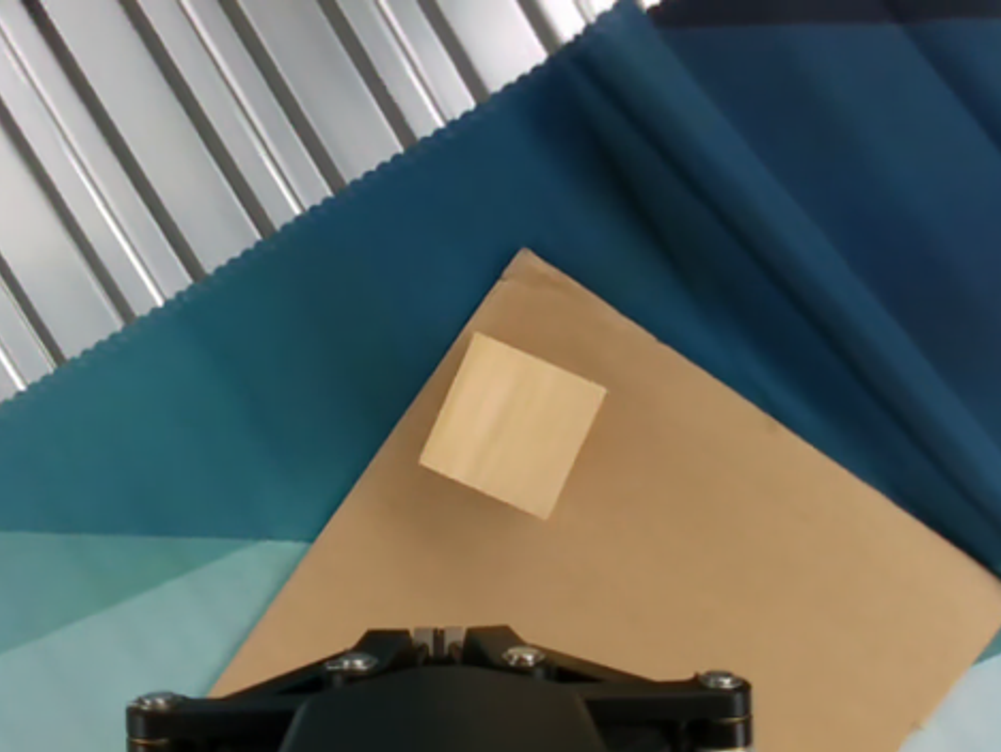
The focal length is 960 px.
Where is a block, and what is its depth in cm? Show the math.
Position in the image: (519, 406)
Endpoints: (483, 493), (541, 360)
Span in pixels = √((541 − 483)² + (493 − 360)²) = 145 px
True span ≈ 6.0 cm
Distance from the camera = focal length × true span ÷ span in pixels = 960 × 6.0 ÷ 145 = 39.7 cm
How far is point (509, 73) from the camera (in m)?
0.45
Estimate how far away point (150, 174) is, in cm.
46.0
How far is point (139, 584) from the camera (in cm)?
47.4
